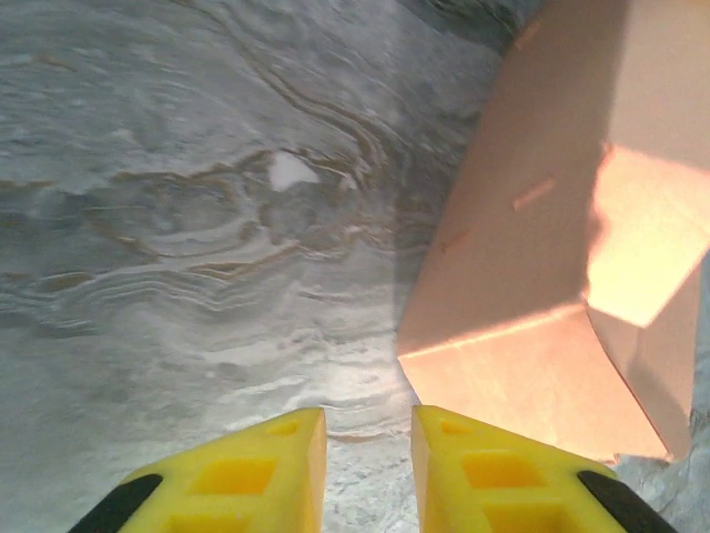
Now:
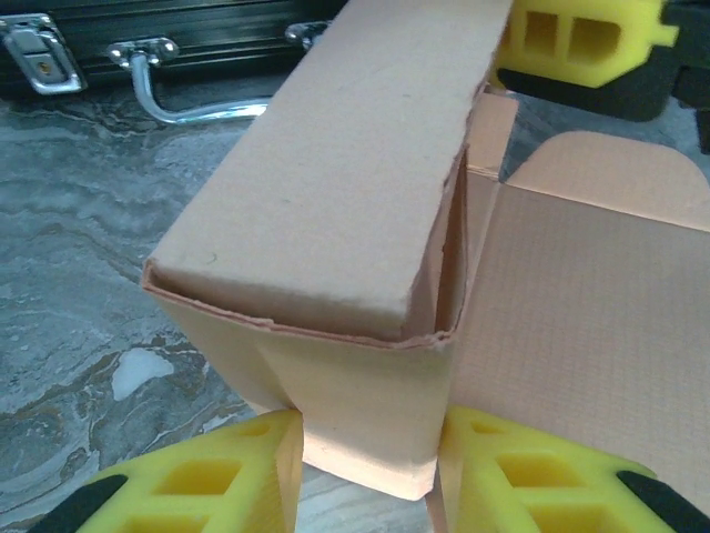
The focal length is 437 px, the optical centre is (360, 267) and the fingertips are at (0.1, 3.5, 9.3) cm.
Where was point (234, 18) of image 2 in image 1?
out of view
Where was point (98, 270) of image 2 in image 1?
[238, 65]
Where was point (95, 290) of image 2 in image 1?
[239, 85]
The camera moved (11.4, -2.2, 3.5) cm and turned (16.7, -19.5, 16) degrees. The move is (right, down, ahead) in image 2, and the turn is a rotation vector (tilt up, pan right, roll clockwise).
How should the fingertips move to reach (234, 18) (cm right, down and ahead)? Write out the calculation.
Match in image 1: out of view, so can't triangulate
Depth: about 22.7 cm
Right of the camera: about -6.6 cm
Down from the camera: about -13.1 cm
From the fingertips = (right, down, depth) - fingertips = (-6.6, -13.1, 22.7) - (0.1, 3.5, 9.3) = (-6.7, -16.6, 13.4) cm
Between the fingers? no
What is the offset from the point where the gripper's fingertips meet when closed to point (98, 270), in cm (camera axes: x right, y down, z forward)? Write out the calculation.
Match in image 1: (238, 65)
Lens distortion: small
Without the rotation = (238, 65) rotated by (-16.7, 19.5, -16) degrees = (364, 226)
Disparity in x = 364 - 98 = 266 px
Pixels from centre = 364 - 360 = 4 px
Depth = (focal length * move right - pixels from centre * move ahead) / disparity = (437 * 11.4 - 4 * 3.5) / 266 = (4981.8 - 14) / 266 = 4967.8 / 266 = 18.7 cm
Right of the camera: about -11.4 cm
Down from the camera: about 0.1 cm
From the fingertips = (right, down, depth) - fingertips = (-11.4, 0.1, 18.7) - (0.1, 3.5, 9.3) = (-11.5, -3.4, 9.4) cm
Between the fingers? no
